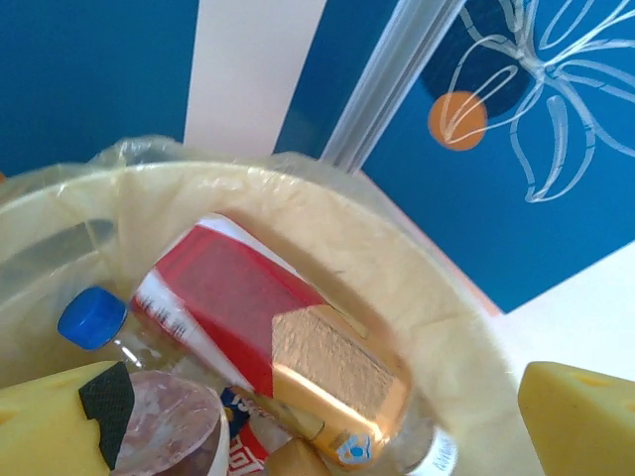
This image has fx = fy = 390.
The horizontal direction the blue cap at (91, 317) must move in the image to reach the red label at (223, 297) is right.
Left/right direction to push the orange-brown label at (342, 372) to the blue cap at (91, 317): left.
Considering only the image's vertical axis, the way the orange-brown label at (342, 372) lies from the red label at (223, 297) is down.
